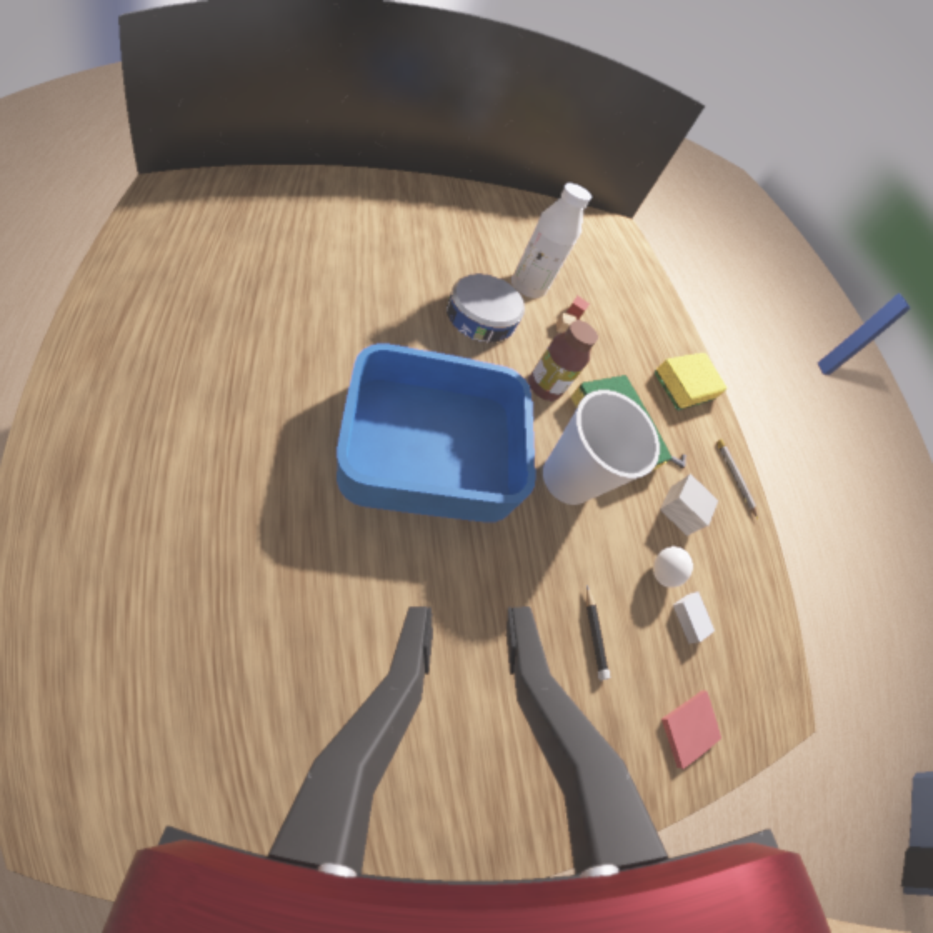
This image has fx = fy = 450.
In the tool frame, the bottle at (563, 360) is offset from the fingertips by 9.0 centimetres to the right, 3.3 centimetres up and 32.8 centimetres forward.
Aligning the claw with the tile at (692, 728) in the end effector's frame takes 21.7 centimetres to the right and 27.5 centimetres down.
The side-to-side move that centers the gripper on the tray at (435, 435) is 3.2 centimetres to the left.
